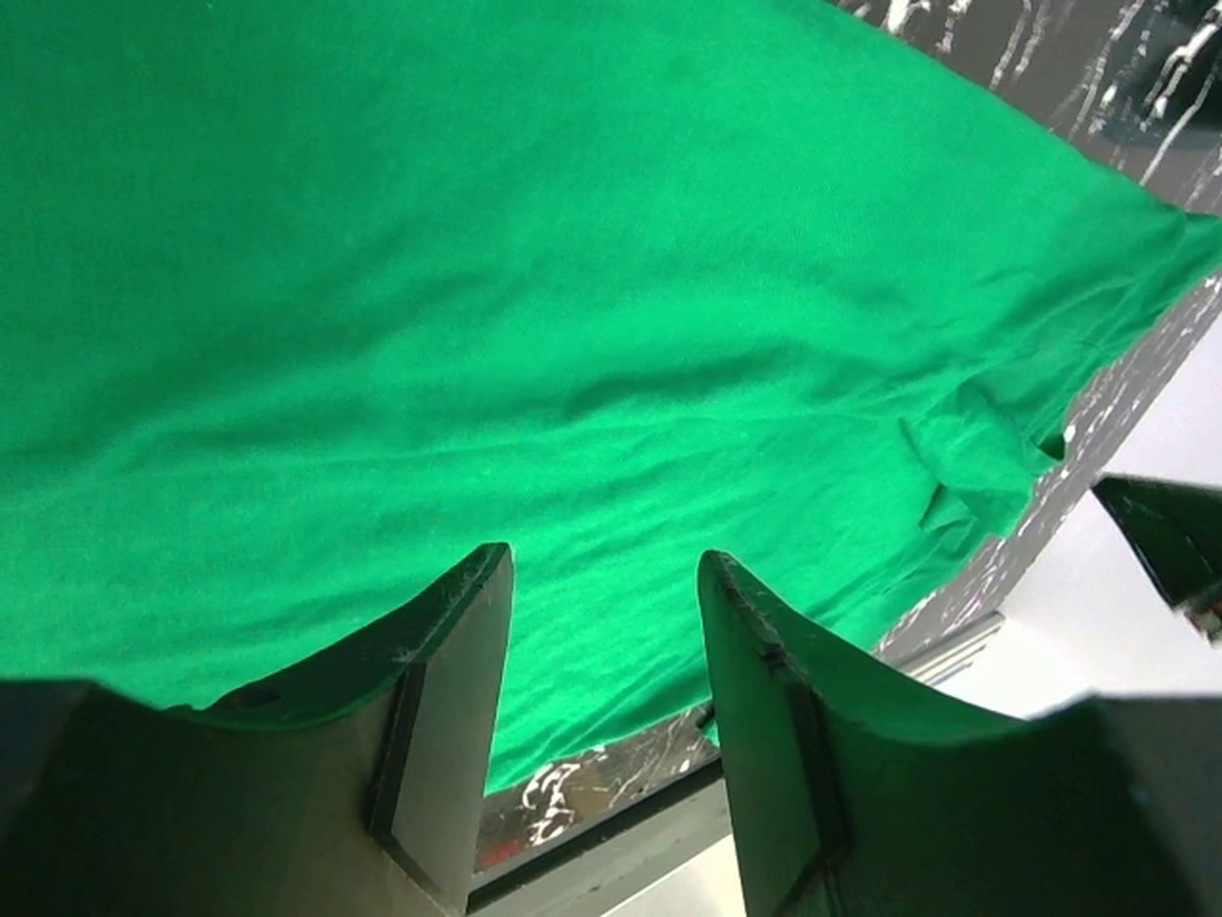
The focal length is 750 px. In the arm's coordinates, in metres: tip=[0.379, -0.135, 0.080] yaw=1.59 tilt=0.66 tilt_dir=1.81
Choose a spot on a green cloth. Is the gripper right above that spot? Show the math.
Green cloth: pixel (617, 287)
Where the gripper would land: (457, 408)
Offset right in the image ≈ 0.049 m
Offset up in the image ≈ 0.018 m
Image right, in the arm's axes = (cos(yaw), sin(yaw)) = (cos(1.59), sin(1.59)) = (-0.019, 1.000)
Image up, in the arm's axes = (-sin(yaw), cos(yaw)) = (-1.000, -0.019)
Move = offset right × image right + offset up × image up = 0.049 × (-0.019, 1.000) + 0.018 × (-1.000, -0.019) = (-0.019, 0.049) m
Goal = tip + move = (0.379, -0.135) + (-0.019, 0.049) = (0.360, -0.086) m
Distance to move = √((-0.019)² + 0.049²) = 0.053 m
Lined up (within 0.02 m)? 0.053 ≥ 0.02, so no
